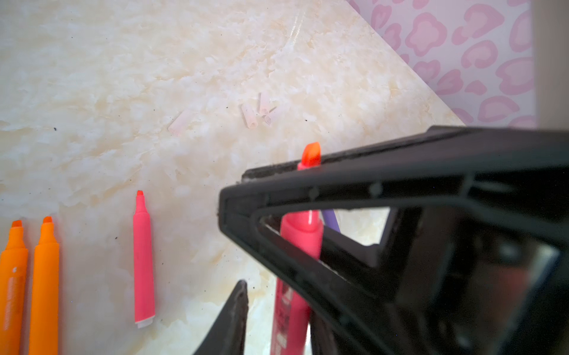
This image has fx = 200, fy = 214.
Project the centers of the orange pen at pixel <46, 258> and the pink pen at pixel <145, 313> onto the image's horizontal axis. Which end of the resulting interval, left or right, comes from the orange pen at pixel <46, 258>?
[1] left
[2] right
1

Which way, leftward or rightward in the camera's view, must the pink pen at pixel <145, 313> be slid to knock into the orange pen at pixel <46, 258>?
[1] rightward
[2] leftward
2

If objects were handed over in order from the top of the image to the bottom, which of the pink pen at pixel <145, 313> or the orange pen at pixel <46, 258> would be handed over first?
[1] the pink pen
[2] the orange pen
2

